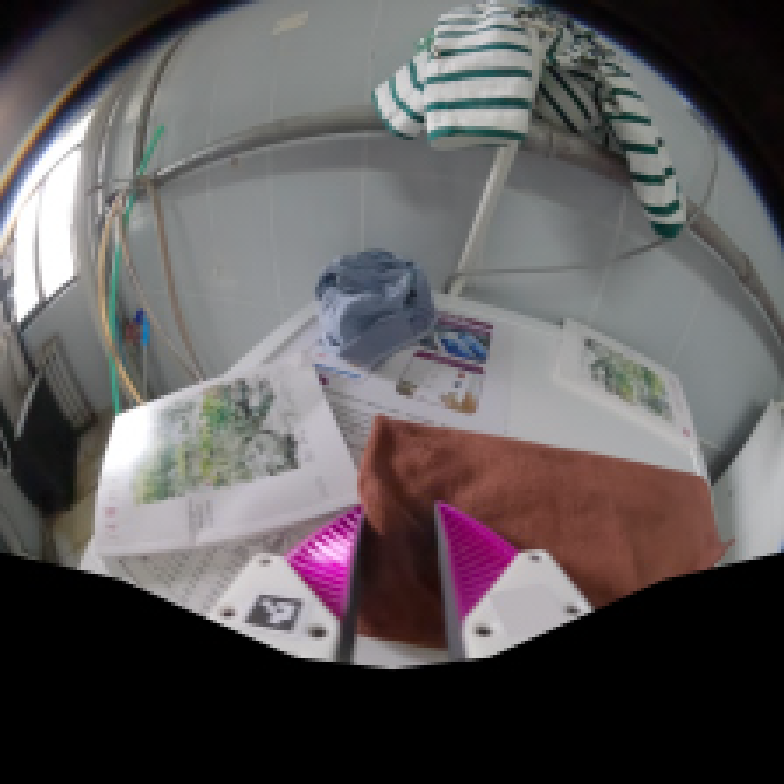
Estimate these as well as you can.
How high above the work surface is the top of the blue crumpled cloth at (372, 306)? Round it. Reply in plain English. It reaches 6 cm.
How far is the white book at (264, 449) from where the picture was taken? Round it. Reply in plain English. It's 22 cm away.
